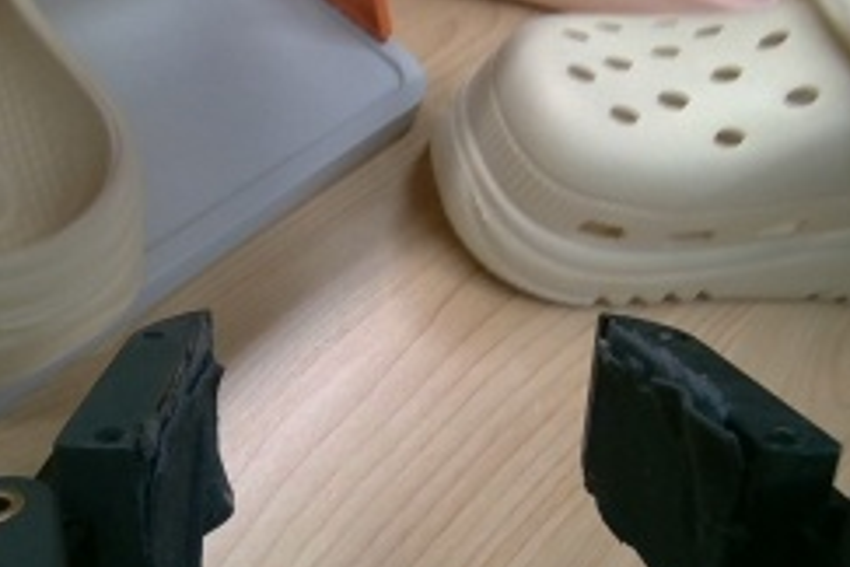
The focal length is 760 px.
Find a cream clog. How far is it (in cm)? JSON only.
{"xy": [764, 155], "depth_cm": 23.6}
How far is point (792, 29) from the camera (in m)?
0.25
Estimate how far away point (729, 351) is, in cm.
28.2
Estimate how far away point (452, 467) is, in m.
0.23
